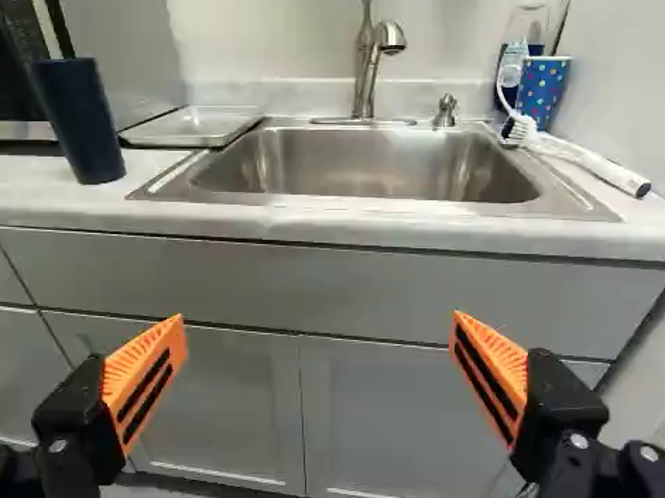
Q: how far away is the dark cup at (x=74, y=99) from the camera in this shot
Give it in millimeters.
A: 449
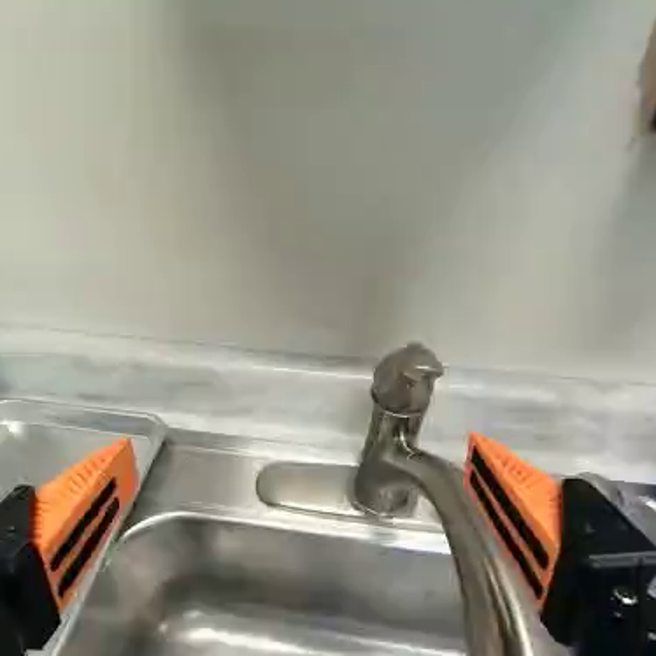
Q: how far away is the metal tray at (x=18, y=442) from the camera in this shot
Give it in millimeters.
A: 505
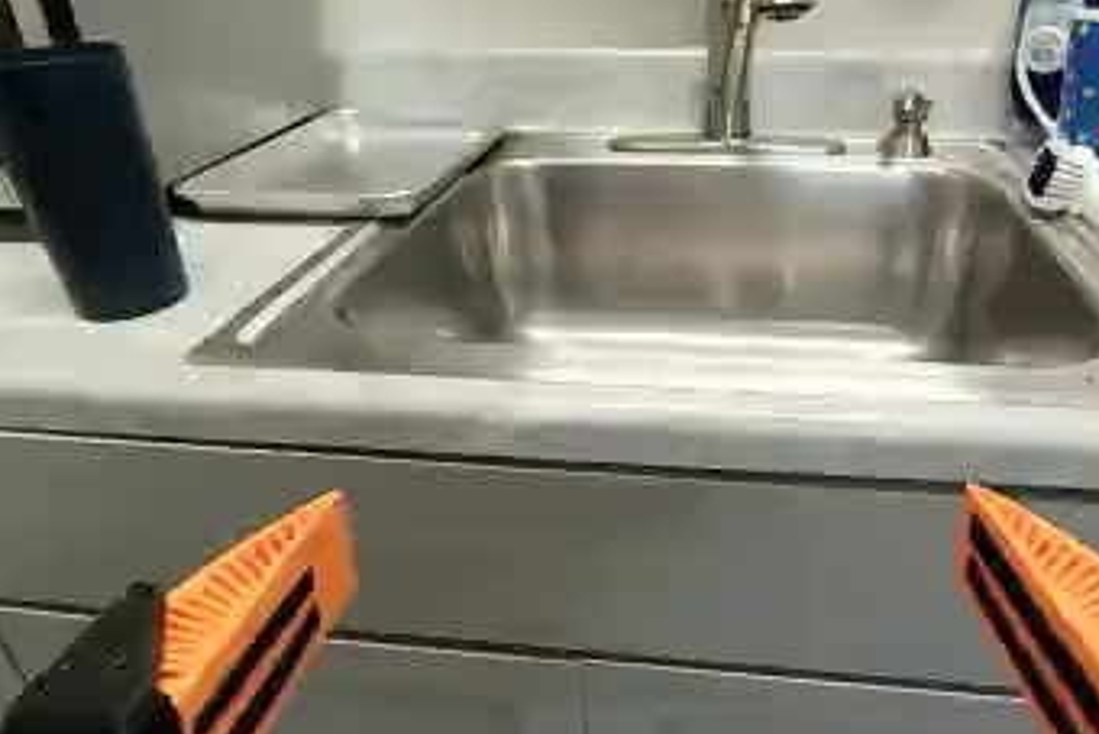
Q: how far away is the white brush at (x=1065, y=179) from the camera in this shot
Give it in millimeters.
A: 638
